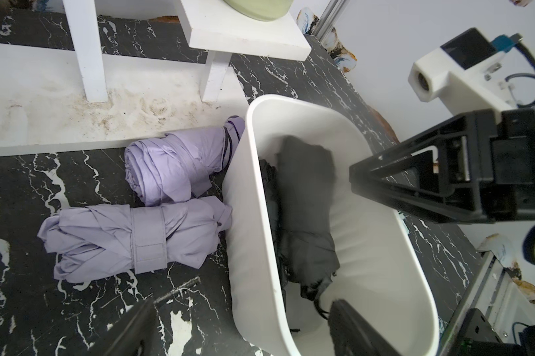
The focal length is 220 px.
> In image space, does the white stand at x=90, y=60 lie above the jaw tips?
yes
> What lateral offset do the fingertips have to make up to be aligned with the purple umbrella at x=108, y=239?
left 5 in
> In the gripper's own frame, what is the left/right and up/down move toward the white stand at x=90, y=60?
left 7 in, then up 4 in
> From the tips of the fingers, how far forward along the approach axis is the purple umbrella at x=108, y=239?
about 4 in
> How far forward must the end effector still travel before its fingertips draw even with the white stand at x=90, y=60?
about 8 in
